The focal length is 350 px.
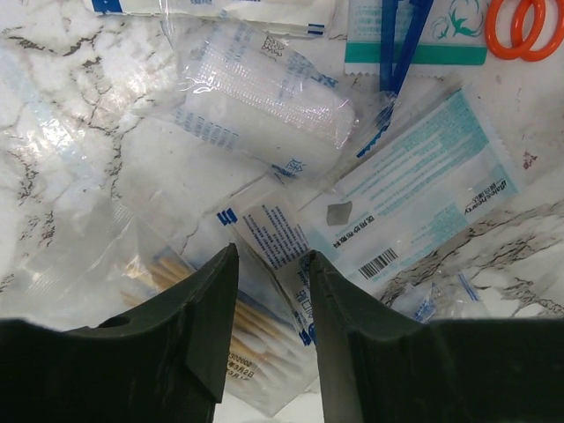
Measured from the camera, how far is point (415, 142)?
14.9cm

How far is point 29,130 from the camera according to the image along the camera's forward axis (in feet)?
0.422

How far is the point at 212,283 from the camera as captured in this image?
4.12 inches

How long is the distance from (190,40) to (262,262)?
9.3 cm

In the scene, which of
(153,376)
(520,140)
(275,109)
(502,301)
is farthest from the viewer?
(502,301)

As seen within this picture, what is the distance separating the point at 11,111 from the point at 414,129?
158 mm

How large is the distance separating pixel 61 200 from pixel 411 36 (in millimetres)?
151

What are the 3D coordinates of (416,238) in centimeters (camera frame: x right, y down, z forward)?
(6.4, 1.1, 16.6)

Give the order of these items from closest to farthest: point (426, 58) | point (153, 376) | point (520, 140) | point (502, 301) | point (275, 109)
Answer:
point (153, 376), point (275, 109), point (426, 58), point (520, 140), point (502, 301)

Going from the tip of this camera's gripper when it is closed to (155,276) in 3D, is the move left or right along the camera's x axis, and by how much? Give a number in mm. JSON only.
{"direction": "left", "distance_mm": 52}

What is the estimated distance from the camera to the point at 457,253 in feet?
0.572

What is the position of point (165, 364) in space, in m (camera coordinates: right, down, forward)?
(-0.022, 0.027, 0.063)

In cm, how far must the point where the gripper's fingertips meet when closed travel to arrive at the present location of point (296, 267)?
1.7

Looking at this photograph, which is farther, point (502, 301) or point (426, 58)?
point (502, 301)

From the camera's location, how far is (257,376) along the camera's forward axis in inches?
7.23

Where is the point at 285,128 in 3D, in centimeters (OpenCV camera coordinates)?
(0.0, -2.8, 11.2)

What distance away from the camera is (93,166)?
0.448 feet

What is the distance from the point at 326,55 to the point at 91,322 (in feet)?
0.517

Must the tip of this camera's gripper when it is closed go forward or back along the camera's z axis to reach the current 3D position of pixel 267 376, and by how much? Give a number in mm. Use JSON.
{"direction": "forward", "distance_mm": 36}

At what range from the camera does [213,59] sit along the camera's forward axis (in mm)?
107

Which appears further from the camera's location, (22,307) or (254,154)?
(22,307)

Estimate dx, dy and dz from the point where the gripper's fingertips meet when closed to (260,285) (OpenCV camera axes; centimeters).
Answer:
(-0.5, 1.4, 1.4)

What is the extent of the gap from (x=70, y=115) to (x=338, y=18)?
0.107 meters

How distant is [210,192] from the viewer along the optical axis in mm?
146

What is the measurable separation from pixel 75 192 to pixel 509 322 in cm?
15.2

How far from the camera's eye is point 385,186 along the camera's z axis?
0.154 metres
